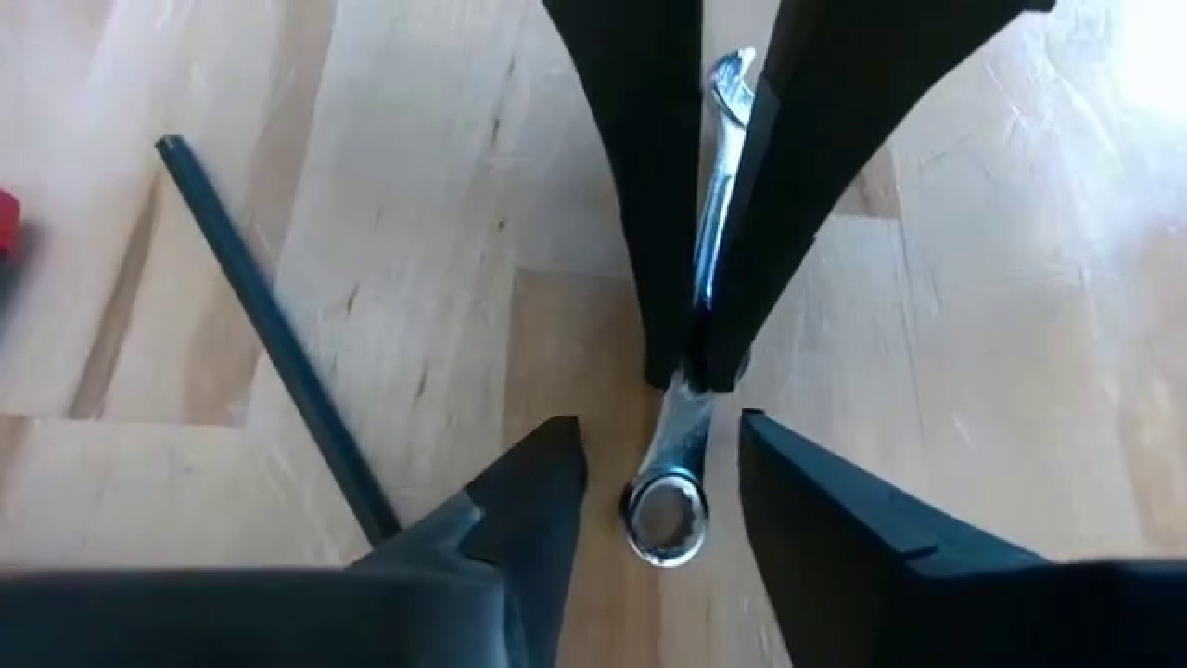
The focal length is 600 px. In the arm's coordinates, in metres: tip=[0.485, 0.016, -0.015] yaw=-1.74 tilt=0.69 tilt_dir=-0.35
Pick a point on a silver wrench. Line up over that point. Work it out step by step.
Silver wrench: at (664, 503)
Going straight down, the gripper lands at: (663, 436)
Gap right in the picture ≈ -0.001 m
Gap up in the picture ≈ -0.012 m
Picture right, in the arm's axes = (cos(yaw), sin(yaw)) = (cos(-1.74), sin(-1.74)) = (-0.168, -0.986)
Picture up, in the arm's axes = (-sin(yaw), cos(yaw)) = (0.986, -0.168)
Move = gap right × picture right + gap up × picture up = -0.001 × (-0.168, -0.986) + (-0.012) × (0.986, -0.168) = (-0.012, 0.003) m
New position = tip + move = (0.485, 0.016) + (-0.012, 0.003) = (0.473, 0.019) m
Length of the move = √((-0.012)² + 0.003²) = 0.012 m
Lined up before moving (within 0.02 m)? 0.012 < 0.02, so yes
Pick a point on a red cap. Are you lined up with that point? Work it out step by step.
Red cap: at (13, 221)
Going straight down, the gripper lands at: (663, 436)
Gap right in the picture ≈ -0.106 m
Gap up in the picture ≈ 0.029 m
Picture right, in the arm's axes = (cos(yaw), sin(yaw)) = (cos(-1.74), sin(-1.74)) = (-0.168, -0.986)
Picture up, in the arm's axes = (-sin(yaw), cos(yaw)) = (0.986, -0.168)
Move = gap right × picture right + gap up × picture up = -0.106 × (-0.168, -0.986) + 0.029 × (0.986, -0.168) = (0.046, 0.100) m
New position = tip + move = (0.485, 0.016) + (0.046, 0.100) = (0.531, 0.116) m
Length of the move = √(0.046² + 0.100²) = 0.110 m
Lined up (within 0.02 m)? 0.110 ≥ 0.02, so no
